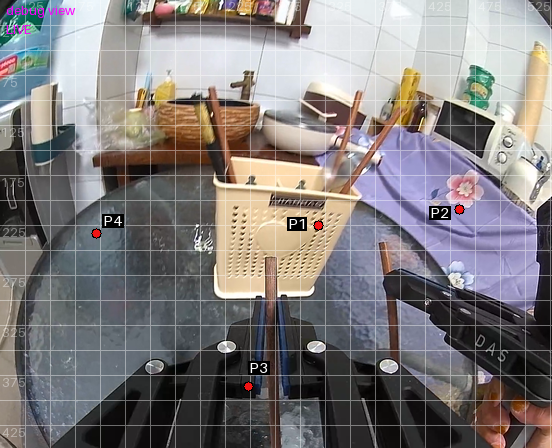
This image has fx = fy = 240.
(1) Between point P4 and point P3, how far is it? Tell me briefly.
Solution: I'd say 39.6 centimeters.
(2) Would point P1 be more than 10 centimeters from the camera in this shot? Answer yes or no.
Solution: yes
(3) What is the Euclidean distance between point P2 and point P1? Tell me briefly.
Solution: Close to 73.9 centimeters.
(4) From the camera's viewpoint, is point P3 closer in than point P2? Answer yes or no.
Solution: yes
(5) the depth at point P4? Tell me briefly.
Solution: I'd say 31.7 centimeters.
